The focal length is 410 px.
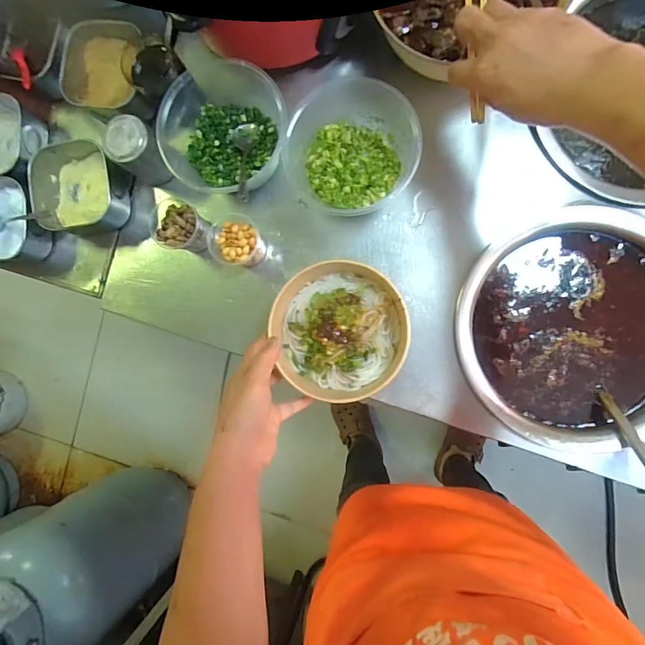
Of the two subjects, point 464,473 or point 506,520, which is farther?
point 464,473

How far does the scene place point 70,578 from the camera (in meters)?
0.876

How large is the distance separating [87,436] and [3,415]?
28.3 centimetres

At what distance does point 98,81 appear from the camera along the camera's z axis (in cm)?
55.2

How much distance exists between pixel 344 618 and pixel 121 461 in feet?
4.270

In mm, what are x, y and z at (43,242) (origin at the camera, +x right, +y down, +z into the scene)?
(-370, -107, 543)

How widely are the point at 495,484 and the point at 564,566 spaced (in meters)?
0.697

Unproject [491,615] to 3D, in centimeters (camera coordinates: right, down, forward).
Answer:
(14.0, 24.3, 34.0)

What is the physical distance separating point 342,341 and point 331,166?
0.207 metres

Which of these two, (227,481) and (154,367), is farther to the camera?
(154,367)

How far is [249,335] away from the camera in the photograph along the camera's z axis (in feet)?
1.694

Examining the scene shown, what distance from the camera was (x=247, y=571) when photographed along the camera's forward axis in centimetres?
31.6

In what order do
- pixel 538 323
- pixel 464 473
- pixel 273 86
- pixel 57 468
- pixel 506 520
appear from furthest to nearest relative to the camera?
pixel 57 468 → pixel 464 473 → pixel 506 520 → pixel 538 323 → pixel 273 86

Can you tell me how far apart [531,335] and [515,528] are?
291 mm

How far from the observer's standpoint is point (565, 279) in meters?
0.481

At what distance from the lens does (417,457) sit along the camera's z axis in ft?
3.979

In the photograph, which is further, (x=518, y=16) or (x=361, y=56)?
(x=361, y=56)

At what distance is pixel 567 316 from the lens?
48.5cm

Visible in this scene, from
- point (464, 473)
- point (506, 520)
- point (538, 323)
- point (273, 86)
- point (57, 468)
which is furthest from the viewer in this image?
point (57, 468)

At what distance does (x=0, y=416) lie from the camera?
1398mm

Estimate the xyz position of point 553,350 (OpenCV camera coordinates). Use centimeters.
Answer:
(27.5, 3.4, 48.7)

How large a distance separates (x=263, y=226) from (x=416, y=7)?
28.5 cm

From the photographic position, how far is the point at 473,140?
0.483 meters
